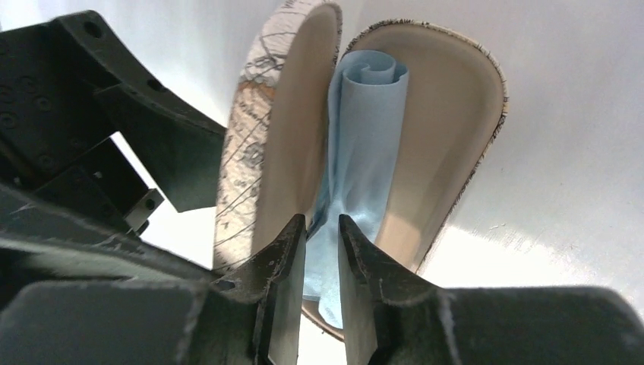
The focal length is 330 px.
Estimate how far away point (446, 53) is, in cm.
11.4
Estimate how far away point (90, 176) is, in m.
0.155
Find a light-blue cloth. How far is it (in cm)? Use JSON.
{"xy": [367, 89], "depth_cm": 11.2}
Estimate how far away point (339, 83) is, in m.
0.114
